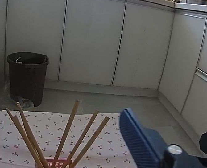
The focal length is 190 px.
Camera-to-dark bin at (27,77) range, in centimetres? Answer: 99.8 cm.
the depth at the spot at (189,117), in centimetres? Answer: 109.9 cm.
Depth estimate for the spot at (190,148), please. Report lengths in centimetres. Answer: 101.3 cm.
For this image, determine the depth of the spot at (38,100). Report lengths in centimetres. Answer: 113.1 cm.
